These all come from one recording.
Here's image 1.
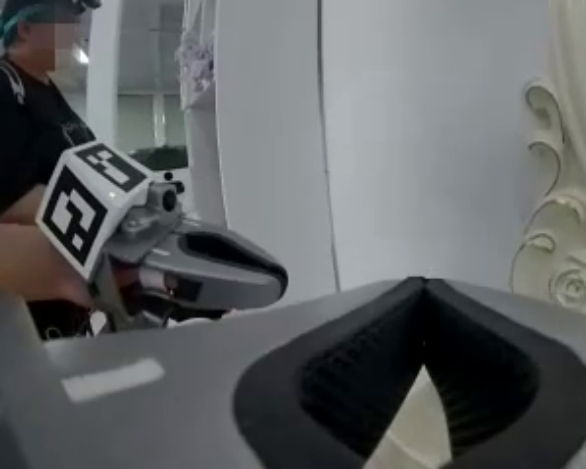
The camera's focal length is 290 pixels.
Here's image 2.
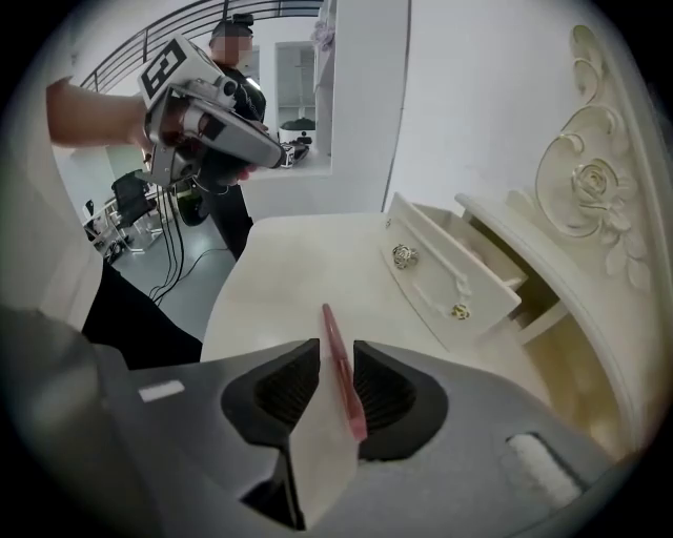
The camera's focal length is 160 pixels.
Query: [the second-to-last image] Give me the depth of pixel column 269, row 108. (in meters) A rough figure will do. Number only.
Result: 0.67
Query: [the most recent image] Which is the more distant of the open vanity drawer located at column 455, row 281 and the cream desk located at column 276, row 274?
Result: cream desk
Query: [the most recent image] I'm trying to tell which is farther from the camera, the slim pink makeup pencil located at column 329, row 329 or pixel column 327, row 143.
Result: pixel column 327, row 143
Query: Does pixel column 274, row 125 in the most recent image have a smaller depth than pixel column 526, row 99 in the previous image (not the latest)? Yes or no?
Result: No.
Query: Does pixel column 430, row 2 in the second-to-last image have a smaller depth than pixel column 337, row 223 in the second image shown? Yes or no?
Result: No.
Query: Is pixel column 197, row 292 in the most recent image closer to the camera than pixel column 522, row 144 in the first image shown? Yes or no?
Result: No.
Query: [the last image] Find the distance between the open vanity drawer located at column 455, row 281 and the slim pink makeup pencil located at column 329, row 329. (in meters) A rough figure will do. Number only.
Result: 0.11
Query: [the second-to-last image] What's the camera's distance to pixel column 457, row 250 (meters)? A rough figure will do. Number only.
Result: 0.43
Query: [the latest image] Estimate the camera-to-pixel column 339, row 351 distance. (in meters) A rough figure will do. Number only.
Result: 0.12
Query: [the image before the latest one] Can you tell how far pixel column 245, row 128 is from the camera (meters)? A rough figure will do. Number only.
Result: 0.66
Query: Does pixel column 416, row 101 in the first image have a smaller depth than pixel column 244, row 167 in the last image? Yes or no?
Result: No.
